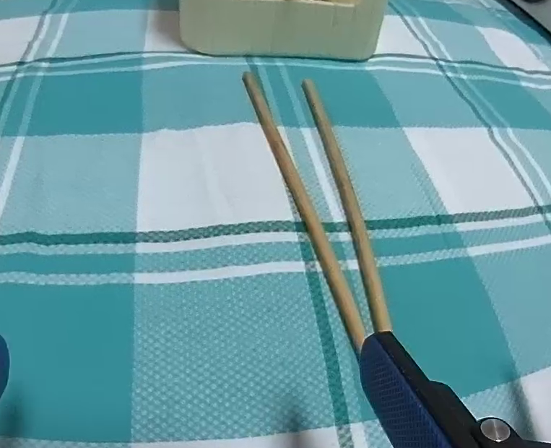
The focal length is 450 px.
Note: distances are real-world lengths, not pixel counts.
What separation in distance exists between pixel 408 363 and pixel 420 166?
0.181m

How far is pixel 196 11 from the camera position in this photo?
0.287 metres

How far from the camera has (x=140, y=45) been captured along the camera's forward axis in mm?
311

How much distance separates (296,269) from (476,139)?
184mm

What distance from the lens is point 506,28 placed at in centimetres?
45.6

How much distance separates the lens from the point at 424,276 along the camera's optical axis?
0.686 ft

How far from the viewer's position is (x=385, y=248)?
217 mm

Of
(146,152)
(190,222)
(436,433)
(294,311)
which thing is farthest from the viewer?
(146,152)

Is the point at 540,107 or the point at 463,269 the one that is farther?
the point at 540,107

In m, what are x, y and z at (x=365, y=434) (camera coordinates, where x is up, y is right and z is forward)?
(-0.079, 0.037, 0.156)

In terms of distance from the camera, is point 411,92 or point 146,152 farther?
point 411,92

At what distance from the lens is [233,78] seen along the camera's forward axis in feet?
0.952

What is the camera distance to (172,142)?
9.54 inches

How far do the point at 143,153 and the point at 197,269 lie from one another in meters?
0.082

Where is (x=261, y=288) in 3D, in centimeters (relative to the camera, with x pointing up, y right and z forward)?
(-2.8, -0.6, 19.0)

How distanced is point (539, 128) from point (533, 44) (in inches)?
8.38

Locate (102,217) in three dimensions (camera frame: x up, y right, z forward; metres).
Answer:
(0.003, -0.083, 0.203)

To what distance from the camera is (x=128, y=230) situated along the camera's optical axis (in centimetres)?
20.0

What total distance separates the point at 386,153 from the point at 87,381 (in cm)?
20.6

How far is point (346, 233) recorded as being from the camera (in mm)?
220

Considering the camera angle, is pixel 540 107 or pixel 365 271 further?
pixel 540 107

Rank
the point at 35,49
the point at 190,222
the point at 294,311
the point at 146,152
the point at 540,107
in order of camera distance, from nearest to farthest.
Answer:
the point at 294,311 → the point at 190,222 → the point at 146,152 → the point at 35,49 → the point at 540,107

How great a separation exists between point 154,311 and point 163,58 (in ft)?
0.658
